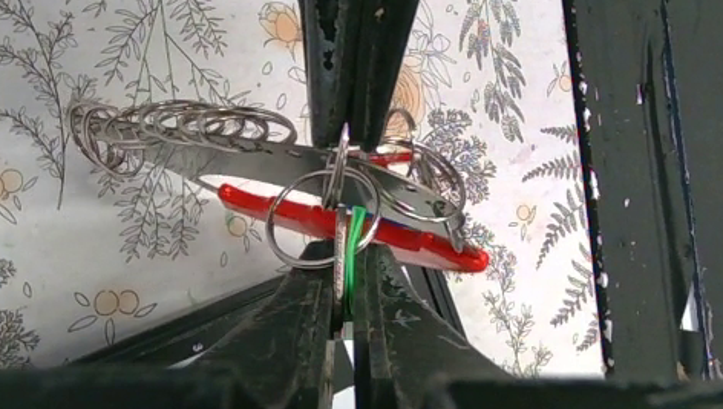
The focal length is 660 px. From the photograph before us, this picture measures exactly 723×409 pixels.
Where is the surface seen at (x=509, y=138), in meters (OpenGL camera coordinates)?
(0.073, 0.033, -0.325)

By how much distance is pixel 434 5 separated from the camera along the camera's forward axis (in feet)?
1.04

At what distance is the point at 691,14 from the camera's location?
369 mm

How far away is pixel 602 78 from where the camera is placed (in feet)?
1.14

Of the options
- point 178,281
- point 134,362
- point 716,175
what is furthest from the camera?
point 716,175

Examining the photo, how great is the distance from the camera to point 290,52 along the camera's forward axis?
0.947 feet

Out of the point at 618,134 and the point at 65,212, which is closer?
the point at 65,212

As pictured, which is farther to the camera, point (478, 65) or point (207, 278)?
point (478, 65)

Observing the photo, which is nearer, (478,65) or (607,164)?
(478,65)

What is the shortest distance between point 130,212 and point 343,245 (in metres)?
0.16

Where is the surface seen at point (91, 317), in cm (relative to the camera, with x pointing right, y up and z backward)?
(-10.4, -4.3, -25.4)

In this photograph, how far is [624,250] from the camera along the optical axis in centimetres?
34.3

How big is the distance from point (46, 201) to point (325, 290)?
183mm

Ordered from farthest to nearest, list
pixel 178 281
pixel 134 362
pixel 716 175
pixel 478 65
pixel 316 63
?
pixel 716 175
pixel 478 65
pixel 178 281
pixel 134 362
pixel 316 63

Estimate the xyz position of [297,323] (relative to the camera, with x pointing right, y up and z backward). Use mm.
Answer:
(-9, -17, -93)

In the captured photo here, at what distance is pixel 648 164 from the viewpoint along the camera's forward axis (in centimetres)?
35.3

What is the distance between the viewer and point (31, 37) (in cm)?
25.3

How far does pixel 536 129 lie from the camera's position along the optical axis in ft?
1.08

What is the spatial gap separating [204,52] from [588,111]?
197 millimetres

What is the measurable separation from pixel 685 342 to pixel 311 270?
30.1 centimetres

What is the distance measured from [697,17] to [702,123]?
0.203 feet

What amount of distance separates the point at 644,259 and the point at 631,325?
35 mm

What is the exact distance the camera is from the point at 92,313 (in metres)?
0.25
